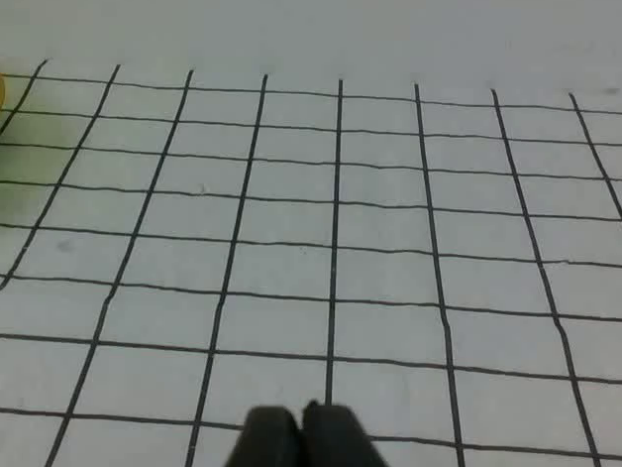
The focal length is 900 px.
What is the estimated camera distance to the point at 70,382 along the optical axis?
334mm

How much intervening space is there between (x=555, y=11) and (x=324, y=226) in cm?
21.7

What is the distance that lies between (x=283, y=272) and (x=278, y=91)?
0.578 feet

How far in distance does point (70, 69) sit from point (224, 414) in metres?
0.302

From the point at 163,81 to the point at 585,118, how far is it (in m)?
0.250

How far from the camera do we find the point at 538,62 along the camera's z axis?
0.558 m

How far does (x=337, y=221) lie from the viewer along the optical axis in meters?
0.432

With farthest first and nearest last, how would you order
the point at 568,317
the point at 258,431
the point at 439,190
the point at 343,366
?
1. the point at 439,190
2. the point at 568,317
3. the point at 343,366
4. the point at 258,431

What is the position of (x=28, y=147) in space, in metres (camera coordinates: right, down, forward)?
(-0.150, -0.046, 0.472)

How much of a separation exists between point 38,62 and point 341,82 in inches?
7.44

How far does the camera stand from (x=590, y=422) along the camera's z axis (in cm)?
33.5

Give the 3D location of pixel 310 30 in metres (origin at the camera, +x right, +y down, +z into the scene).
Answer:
(0.000, -0.124, 0.551)

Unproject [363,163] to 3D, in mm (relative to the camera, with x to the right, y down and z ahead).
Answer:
(28, -37, 478)

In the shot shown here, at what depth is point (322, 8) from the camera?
54.2cm

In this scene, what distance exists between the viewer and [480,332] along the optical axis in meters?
0.372

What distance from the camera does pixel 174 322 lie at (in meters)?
0.366

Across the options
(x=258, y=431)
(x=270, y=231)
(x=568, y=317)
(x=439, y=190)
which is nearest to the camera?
(x=258, y=431)

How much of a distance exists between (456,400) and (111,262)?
0.530 feet

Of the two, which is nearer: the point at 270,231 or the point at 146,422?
the point at 146,422

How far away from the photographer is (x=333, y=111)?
52.5cm

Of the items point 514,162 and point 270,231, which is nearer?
point 270,231

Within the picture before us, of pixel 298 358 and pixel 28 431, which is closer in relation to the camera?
pixel 28 431

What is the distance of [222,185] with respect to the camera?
17.83 inches
